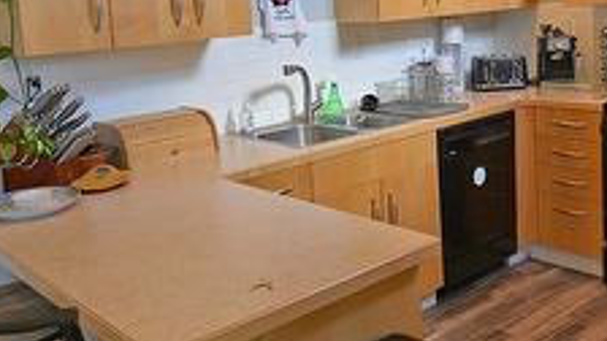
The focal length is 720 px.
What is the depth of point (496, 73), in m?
3.867
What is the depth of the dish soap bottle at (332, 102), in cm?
338.5
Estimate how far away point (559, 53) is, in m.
3.869
